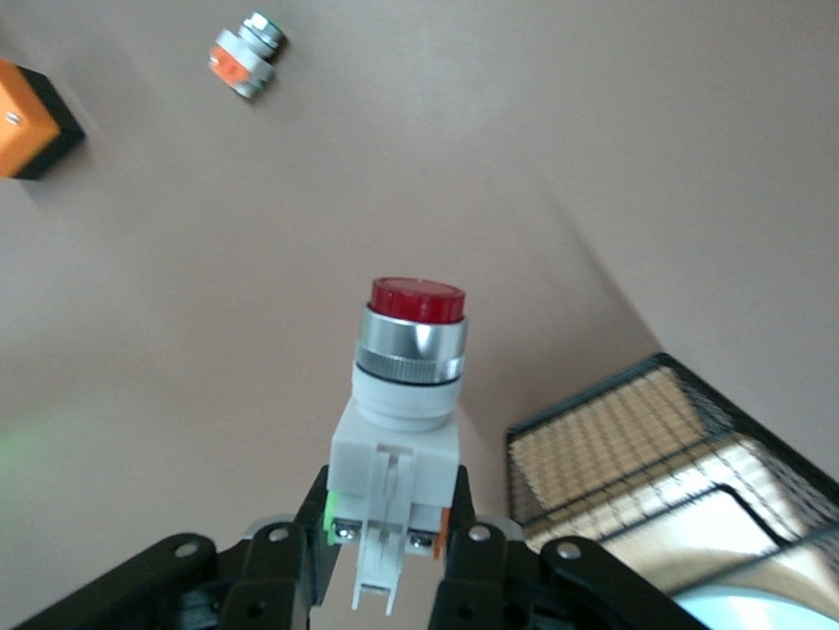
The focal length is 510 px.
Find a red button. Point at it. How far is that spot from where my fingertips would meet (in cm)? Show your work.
Where the fingertips would meet: pixel (391, 513), depth ≈ 16.4 cm
Red button: pixel (417, 301), depth ≈ 11.7 cm
Forward = object depth − fingertip depth = 11.7 − 16.4 = -4.7 cm
Right of the fingertips ≈ 0.9 cm
Down from the fingertips ≈ -6.7 cm
Total distance = √(forward² + right² + down²) = √((-4.7)² + 0.9² + (-6.7)²) = 8.2 cm
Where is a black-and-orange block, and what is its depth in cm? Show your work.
Pixel: (39, 130)
Edges: (41, 75), (41, 173)
Size in pixels = 173 − 75 = 98 px
Real size ≈ 8.9 cm
Distance from the camera = focal length × real size / size in pixels = 510 × 8.9 / 98 = 46.3 cm
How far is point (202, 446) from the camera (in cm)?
52.3
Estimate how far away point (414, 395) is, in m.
0.120
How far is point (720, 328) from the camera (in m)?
0.425
